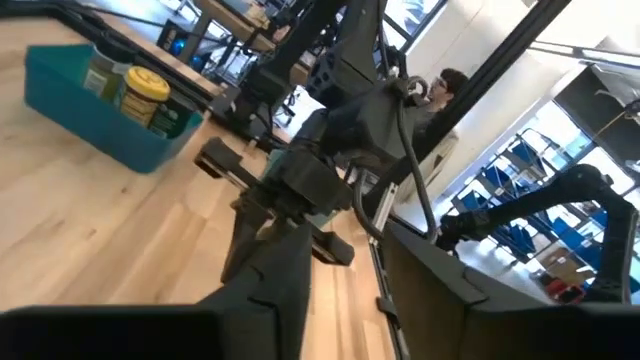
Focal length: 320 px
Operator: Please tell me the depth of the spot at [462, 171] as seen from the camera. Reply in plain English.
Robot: Roughly 404 cm.
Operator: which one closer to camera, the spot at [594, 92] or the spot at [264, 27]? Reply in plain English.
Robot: The spot at [264, 27] is closer to the camera.
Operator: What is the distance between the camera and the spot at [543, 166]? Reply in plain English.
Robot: Approximately 401 cm.
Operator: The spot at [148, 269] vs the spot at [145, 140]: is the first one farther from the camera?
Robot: No
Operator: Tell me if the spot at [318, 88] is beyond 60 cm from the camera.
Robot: No
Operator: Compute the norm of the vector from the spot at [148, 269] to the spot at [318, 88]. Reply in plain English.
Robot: That's roughly 26 cm.
